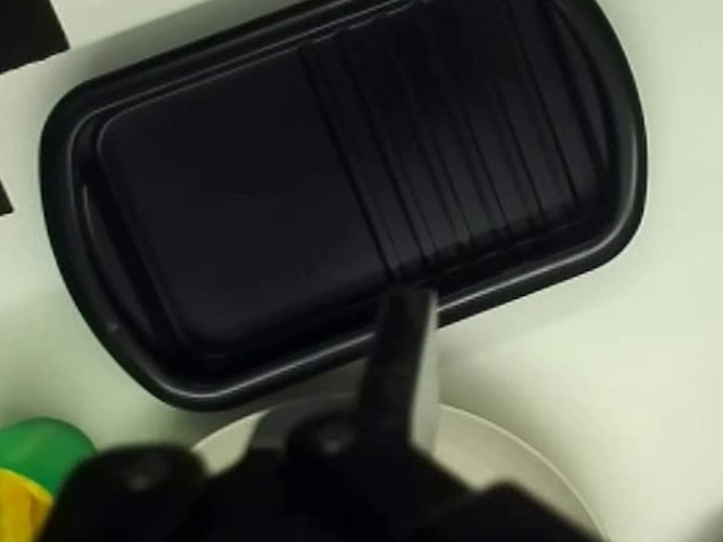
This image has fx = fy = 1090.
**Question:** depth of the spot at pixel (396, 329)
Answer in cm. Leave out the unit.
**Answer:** 14.3

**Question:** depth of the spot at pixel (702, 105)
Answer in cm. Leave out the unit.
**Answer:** 48.4

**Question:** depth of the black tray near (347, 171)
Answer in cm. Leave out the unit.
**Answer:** 49.3

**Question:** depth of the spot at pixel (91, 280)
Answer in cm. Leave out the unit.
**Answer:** 48.3

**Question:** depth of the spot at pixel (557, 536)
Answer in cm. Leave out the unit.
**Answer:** 9.3

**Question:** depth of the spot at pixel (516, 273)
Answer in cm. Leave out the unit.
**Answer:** 47.2

